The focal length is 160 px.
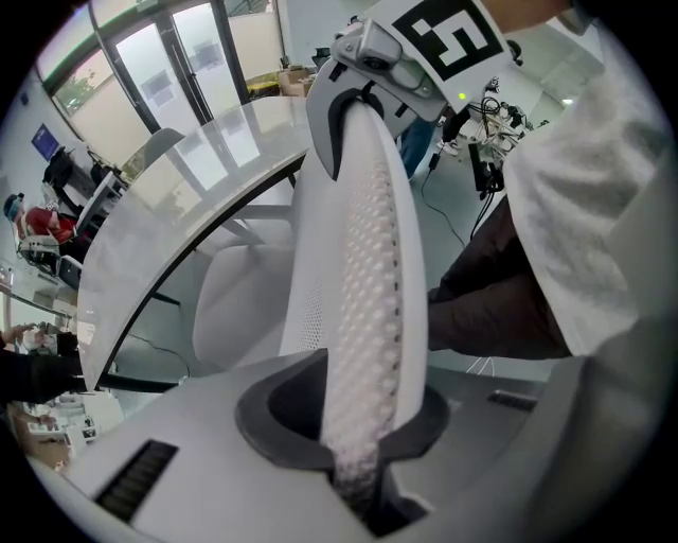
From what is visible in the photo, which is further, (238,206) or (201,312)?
(201,312)

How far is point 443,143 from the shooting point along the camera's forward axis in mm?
1487

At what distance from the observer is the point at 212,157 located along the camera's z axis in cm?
28.9

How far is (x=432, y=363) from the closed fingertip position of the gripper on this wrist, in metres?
0.965

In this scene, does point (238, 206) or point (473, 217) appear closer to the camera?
point (238, 206)

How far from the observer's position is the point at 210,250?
1033 millimetres

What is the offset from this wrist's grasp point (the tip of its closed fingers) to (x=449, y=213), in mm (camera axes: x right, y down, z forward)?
(913, -537, 1019)

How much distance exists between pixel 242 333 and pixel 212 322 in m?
0.123

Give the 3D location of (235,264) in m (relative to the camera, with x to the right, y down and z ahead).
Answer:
(-0.346, -0.025, 0.485)

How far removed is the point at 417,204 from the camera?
1.180m

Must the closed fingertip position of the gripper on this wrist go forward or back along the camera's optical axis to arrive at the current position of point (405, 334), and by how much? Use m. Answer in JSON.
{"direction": "back", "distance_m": 0.053}

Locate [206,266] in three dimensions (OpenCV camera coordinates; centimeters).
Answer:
(-98.3, -3.9, 98.9)

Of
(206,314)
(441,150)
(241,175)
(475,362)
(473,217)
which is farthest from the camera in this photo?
(441,150)

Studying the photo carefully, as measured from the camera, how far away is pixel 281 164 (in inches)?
9.98

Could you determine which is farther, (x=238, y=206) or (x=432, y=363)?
(x=432, y=363)

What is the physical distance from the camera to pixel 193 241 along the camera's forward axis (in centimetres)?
21.1

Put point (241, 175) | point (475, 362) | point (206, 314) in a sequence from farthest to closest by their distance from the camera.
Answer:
point (475, 362) > point (206, 314) > point (241, 175)

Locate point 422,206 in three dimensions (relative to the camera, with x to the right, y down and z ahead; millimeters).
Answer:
(685, -539, 1172)

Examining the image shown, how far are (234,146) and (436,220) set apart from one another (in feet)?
4.362

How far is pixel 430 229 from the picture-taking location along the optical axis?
3.570ft

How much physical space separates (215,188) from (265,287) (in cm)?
30.3

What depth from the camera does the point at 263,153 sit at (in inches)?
10.76

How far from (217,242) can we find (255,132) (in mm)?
1032

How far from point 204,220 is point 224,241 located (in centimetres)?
108.1

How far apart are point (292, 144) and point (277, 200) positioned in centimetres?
102.3

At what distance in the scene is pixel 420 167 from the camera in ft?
4.489

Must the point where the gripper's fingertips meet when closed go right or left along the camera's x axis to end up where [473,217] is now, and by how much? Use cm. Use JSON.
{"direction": "right", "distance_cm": 115.0}
